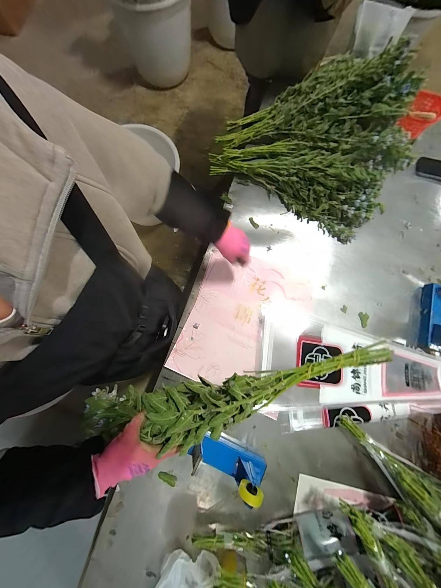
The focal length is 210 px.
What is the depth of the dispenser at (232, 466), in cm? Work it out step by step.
Endpoints: (188, 452), (263, 495)
True span ≈ 20.8 cm
Span in pixels = sqrt((263 - 188)^2 + (495 - 452)^2) = 86 px
Depth = focal length * true span / span in pixels = 210 * 20.8 / 86 = 50.8 cm
